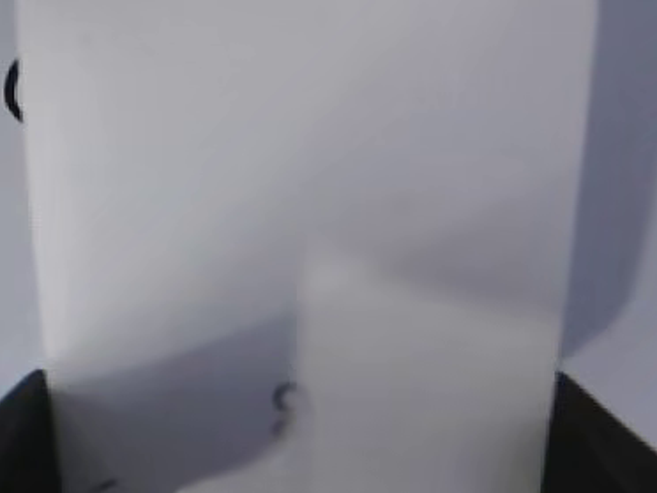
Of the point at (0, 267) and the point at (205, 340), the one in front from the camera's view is the point at (205, 340).
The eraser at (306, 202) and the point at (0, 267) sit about 4.7 inches from each other.
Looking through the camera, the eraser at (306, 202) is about 3.6 inches away.
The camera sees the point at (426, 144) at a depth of 3.6 inches.
